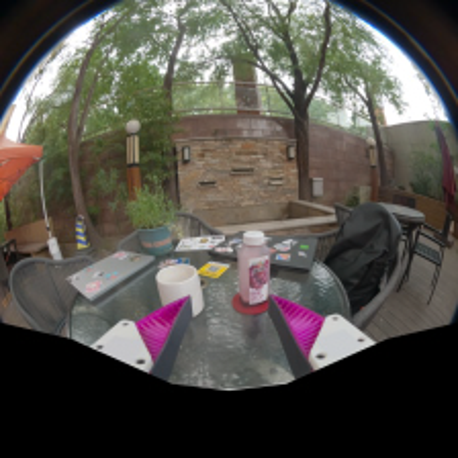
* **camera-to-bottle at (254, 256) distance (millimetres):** 347
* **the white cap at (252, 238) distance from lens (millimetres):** 347
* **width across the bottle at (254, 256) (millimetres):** 63
